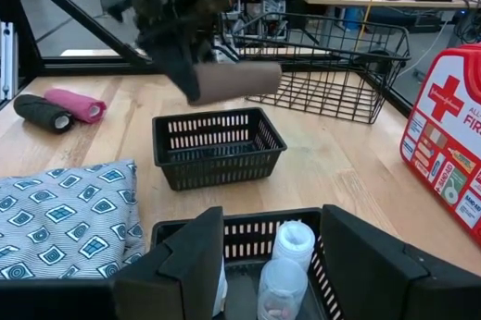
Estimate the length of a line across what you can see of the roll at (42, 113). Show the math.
Actual size ≈ 4.1 cm
Edges: (37, 125), (48, 101)
Size in the image = sqrt((48 - 37)^2 + (125 - 101)^2) = 26 px
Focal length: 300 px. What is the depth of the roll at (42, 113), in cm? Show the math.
Depth = focal length * actual size / size in the image = 300 * 4.1 / 26 = 47.3 cm
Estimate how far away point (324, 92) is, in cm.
62.2
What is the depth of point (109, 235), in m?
0.26
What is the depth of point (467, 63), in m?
0.32
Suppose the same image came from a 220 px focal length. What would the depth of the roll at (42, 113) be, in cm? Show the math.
Depth = focal length * actual size / size in the image = 220 * 4.1 / 26 = 34.7 cm
